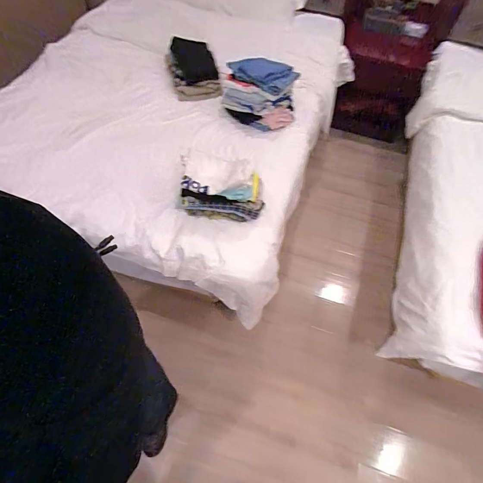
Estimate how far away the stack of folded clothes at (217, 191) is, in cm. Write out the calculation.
Endpoints: (180, 186), (261, 186)
True size ~ 27.2 cm
Size in the image = 261 - 180 = 81 px
Focal length ~ 320 px
Distance from the camera = focal length * true size / size in the image = 320 * 27.2 / 81 = 107.5 cm
